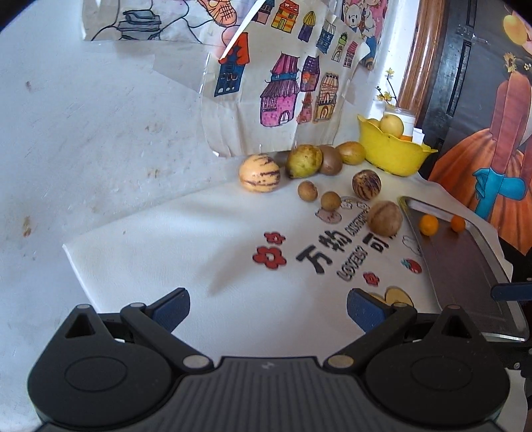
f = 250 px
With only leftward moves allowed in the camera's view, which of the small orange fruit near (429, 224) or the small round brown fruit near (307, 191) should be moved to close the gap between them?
the small orange fruit
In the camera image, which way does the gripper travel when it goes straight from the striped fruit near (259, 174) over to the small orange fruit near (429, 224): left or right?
right
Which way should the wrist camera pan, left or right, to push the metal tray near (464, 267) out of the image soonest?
left
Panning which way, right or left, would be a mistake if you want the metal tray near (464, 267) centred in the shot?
left
